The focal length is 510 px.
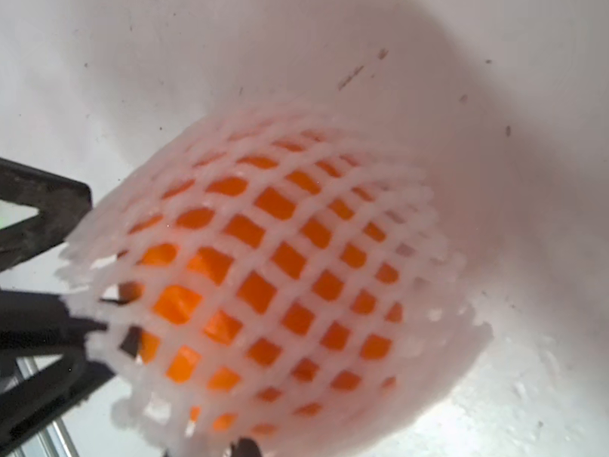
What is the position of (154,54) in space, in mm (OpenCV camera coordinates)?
(-61, -66, 194)

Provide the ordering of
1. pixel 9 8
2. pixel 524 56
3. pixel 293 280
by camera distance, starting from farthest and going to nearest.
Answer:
pixel 9 8 > pixel 524 56 > pixel 293 280

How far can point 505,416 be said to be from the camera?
15.2 cm

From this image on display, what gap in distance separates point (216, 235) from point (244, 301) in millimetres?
13

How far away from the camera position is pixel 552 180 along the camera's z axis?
0.457 ft

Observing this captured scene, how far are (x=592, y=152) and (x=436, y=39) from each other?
0.046 m

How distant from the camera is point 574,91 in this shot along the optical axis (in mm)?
134

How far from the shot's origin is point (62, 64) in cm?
22.2

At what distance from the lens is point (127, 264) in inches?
3.95

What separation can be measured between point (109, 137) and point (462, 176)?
0.146 metres

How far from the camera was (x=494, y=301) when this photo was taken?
0.149 meters

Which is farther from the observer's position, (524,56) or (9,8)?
(9,8)

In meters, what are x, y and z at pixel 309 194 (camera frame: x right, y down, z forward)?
(0.000, -0.007, 0.110)

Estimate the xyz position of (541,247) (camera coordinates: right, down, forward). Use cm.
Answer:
(5.8, 0.4, 14.3)

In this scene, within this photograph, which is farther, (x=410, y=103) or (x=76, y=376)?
(x=410, y=103)

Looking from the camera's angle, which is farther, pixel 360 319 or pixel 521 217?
pixel 521 217

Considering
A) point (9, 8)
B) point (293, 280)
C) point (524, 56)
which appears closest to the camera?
point (293, 280)

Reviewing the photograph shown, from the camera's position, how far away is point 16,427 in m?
0.110

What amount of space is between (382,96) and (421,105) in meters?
0.012

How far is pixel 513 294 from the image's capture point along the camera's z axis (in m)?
0.147

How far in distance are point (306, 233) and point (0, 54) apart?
0.758ft

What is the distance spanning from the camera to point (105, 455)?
0.237 m

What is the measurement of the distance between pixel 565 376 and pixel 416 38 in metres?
0.091
